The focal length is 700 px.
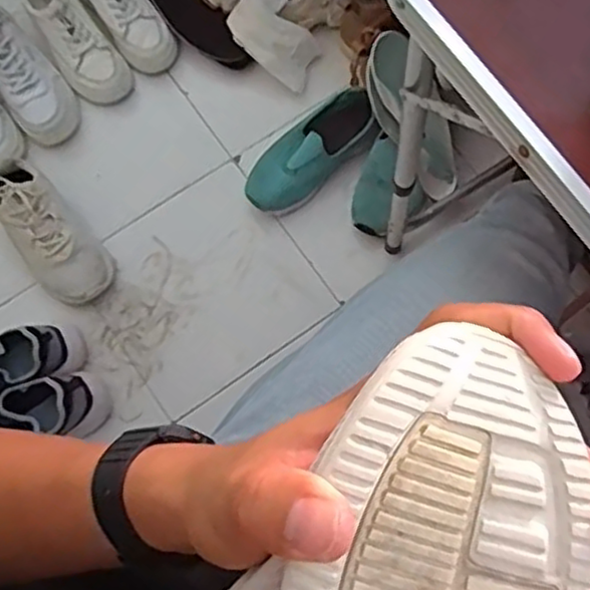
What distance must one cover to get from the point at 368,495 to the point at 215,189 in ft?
3.139

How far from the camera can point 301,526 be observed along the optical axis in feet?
0.572

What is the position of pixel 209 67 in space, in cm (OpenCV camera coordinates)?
(-12.7, -35.8, 115.1)

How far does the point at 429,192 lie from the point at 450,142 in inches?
2.96

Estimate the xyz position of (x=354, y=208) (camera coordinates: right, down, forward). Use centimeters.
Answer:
(9.3, -12.4, 101.9)

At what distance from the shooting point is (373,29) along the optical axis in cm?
99.6

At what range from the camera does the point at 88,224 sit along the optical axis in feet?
3.634

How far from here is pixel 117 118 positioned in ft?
3.804

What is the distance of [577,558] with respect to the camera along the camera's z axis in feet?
0.685

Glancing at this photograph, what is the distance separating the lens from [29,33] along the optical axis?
3.833ft

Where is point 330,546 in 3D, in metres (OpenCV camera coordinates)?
(0.010, 0.062, 0.170)

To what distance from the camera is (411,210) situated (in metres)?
1.016

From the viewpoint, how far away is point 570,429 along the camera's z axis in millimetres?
209

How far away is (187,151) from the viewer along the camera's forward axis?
1.135 m

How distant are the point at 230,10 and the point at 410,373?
3.450ft
